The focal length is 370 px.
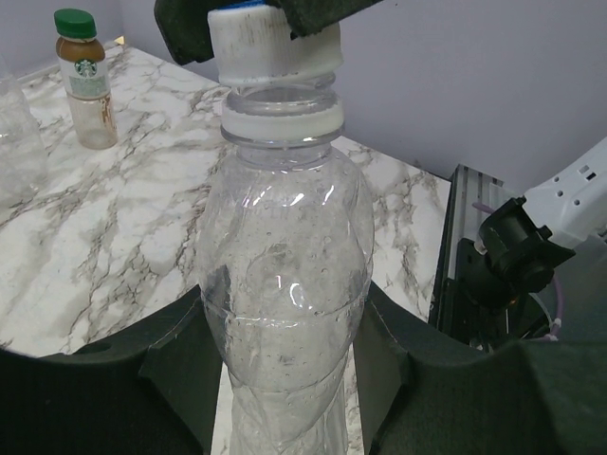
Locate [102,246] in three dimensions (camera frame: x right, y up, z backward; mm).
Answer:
(-235, -17, -426)

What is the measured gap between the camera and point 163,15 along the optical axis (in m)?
0.079

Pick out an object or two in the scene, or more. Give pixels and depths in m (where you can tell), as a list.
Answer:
- white-and-blue cap (273, 45): 0.076 m
- clear bottle (285, 237)

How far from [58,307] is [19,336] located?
1.51 inches

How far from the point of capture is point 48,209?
0.443m

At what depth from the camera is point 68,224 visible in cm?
43.6

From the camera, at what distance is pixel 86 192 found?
0.472m

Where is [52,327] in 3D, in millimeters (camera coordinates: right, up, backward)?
(-244, -92, -354)

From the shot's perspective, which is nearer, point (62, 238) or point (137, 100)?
point (62, 238)

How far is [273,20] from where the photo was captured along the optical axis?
7.4cm

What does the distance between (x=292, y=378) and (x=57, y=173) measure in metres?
0.511

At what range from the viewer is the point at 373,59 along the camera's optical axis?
2.125 feet

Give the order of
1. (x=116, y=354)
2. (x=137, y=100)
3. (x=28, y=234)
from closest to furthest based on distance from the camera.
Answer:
(x=116, y=354), (x=28, y=234), (x=137, y=100)

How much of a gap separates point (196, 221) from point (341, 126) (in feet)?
1.369

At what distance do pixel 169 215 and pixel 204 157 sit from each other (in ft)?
0.438

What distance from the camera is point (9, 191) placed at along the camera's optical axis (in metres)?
0.447

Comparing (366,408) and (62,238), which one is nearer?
(366,408)

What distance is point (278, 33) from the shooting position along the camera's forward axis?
0.247 ft
